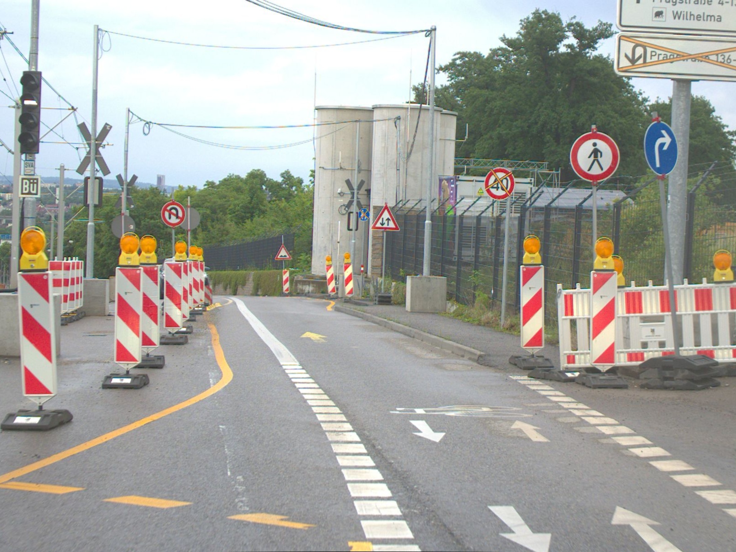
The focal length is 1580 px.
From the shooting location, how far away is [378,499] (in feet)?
31.4

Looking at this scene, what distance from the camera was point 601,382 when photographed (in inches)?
695

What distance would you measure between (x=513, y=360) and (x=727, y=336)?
9.14ft

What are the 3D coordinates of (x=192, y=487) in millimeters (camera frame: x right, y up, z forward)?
(-1106, -1322, 9931)

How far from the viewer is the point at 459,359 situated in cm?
2077

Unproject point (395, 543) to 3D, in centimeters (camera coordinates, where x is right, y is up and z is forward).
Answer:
(14, -136, 809)

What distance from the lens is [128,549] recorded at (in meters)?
7.82

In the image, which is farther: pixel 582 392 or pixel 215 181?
pixel 215 181

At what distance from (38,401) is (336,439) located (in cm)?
390

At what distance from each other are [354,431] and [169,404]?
2.69 metres

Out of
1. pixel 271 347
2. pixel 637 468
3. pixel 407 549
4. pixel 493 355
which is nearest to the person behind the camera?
pixel 407 549

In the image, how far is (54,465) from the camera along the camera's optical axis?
10760 millimetres

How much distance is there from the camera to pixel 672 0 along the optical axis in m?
18.9

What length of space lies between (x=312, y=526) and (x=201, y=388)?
26.8 ft

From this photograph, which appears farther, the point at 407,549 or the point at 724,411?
the point at 724,411

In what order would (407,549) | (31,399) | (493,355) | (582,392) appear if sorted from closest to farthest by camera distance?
(407,549) → (31,399) → (582,392) → (493,355)

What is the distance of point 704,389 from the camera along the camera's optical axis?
16706 millimetres

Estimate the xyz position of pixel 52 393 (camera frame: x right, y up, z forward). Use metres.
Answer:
(-2.65, -0.98, 13.21)

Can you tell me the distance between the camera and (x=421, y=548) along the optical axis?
799cm

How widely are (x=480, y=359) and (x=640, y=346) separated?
108 inches

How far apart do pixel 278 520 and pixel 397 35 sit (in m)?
29.6

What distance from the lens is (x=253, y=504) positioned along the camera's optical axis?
30.6 ft

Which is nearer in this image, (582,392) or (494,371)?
(582,392)
